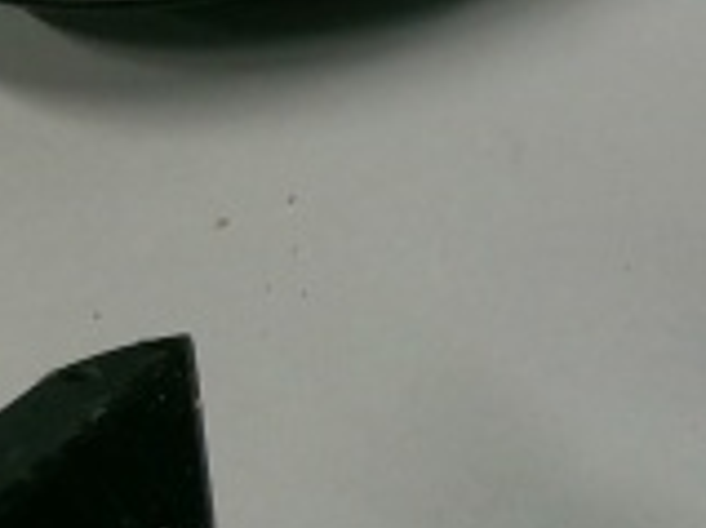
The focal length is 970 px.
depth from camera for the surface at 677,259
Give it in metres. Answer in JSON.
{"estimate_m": 0.141}
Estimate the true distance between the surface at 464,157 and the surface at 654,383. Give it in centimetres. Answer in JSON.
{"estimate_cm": 5.8}
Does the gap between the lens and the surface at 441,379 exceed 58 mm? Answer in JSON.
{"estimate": true}
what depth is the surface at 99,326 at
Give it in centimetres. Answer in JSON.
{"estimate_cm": 17.0}
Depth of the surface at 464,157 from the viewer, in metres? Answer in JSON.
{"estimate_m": 0.169}
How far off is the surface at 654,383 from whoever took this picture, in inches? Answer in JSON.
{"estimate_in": 5.1}
